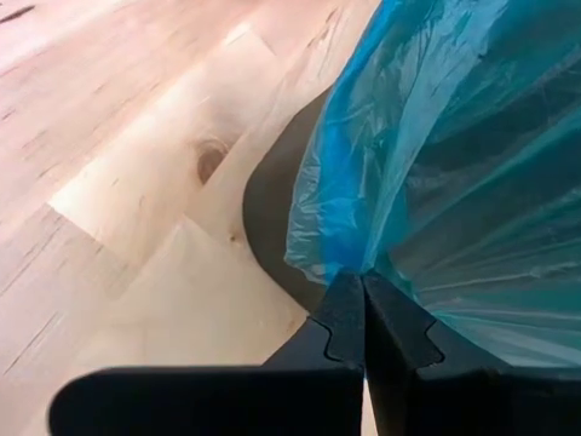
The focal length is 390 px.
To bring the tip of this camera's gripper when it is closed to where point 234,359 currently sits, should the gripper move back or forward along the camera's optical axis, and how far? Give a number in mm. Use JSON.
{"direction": "forward", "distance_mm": 86}

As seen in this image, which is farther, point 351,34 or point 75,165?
point 351,34

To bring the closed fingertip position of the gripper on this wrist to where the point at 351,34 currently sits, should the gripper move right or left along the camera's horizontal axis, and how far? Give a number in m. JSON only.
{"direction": "right", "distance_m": 0.037}

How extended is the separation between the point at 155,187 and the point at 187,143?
3.2 centimetres

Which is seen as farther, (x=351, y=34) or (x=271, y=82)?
(x=351, y=34)

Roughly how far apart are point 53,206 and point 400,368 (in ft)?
0.483

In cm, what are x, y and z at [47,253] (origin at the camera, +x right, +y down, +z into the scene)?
(-8.9, 1.3, 15.3)

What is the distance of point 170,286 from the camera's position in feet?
0.596

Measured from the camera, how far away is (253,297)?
211 mm

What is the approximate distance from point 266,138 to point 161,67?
2.81 inches

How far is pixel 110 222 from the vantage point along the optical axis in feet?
0.564

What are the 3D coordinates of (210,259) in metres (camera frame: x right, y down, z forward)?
(-0.039, 0.021, 0.200)

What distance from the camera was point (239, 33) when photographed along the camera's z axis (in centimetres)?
25.9

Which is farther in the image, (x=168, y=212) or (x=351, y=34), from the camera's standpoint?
(x=351, y=34)

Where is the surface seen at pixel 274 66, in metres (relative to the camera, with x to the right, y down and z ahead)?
(-0.011, -0.106, 0.275)

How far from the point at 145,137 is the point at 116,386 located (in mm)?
175

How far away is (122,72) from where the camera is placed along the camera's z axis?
0.195m

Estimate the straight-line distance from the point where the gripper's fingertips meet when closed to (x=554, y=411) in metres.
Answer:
0.074

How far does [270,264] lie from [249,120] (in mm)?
90

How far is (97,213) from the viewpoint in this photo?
0.169 m

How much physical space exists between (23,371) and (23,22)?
13.6 centimetres

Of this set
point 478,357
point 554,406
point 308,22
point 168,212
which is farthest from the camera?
point 308,22

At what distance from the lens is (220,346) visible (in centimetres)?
19.1

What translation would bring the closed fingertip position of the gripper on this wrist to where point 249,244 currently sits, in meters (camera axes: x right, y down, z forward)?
(-0.043, -0.006, 0.111)

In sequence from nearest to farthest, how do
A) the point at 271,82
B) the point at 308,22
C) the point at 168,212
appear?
the point at 168,212 < the point at 271,82 < the point at 308,22

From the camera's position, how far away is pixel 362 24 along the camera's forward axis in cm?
38.5

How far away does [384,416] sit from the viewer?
2.98 inches
